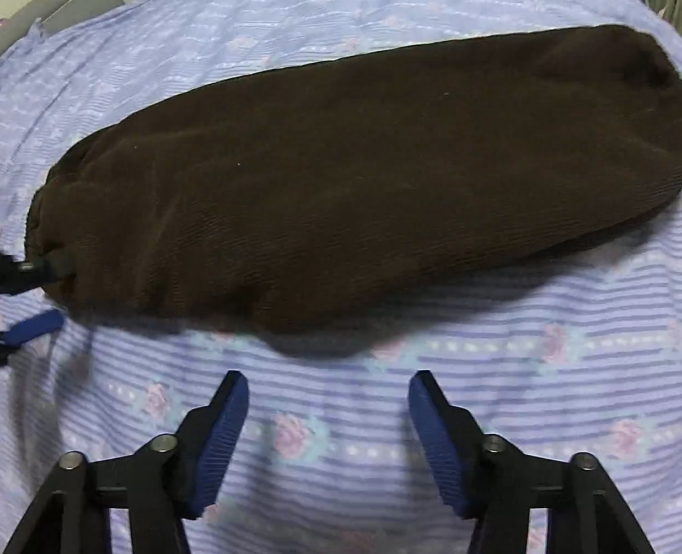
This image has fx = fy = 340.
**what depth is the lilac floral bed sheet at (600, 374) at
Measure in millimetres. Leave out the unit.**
123

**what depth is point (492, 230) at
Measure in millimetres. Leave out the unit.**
137

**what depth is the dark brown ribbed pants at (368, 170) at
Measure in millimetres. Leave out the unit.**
162

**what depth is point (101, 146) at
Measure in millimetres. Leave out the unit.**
206

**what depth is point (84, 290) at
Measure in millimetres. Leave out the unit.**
173

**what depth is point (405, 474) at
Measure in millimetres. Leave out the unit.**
127

